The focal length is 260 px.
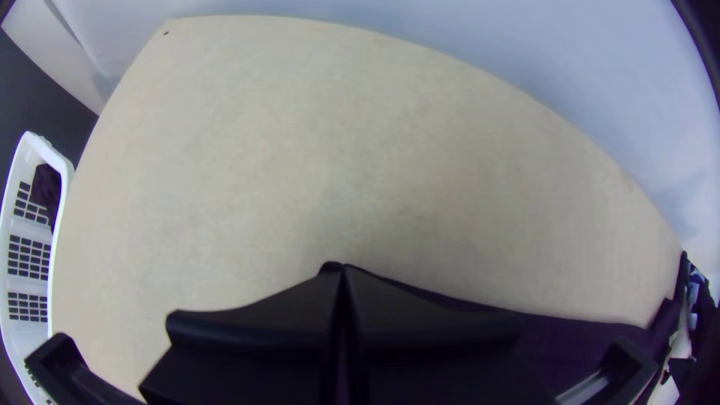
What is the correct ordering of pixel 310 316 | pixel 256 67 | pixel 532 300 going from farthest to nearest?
pixel 256 67 → pixel 532 300 → pixel 310 316

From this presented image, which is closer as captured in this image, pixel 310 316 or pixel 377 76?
pixel 310 316

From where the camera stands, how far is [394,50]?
0.179 meters

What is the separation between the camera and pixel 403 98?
16.8 centimetres

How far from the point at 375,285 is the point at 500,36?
235mm

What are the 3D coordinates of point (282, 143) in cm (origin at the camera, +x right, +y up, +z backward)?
(-3.8, 4.1, -16.0)

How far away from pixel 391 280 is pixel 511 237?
8.9 centimetres

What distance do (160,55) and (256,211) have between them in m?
0.214

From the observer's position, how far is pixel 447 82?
6.81 inches

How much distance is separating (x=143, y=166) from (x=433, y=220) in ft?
0.702

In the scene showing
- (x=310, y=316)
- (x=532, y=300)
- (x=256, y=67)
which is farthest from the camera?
(x=256, y=67)

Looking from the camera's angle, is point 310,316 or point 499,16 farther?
point 499,16

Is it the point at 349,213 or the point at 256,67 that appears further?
the point at 256,67

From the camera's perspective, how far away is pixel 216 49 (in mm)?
180

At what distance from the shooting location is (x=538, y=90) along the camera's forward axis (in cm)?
19.1

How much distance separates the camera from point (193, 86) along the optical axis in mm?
171

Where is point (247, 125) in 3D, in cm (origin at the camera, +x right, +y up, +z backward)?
(-6.5, 5.6, -16.3)

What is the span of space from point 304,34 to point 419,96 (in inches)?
4.33

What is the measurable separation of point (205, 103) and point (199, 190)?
0.233ft

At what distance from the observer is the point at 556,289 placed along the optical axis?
0.139 m

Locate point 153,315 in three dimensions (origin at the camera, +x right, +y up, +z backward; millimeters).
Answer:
(-131, -75, -133)

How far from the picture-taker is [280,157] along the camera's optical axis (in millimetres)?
158

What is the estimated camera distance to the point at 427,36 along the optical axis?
19.2cm
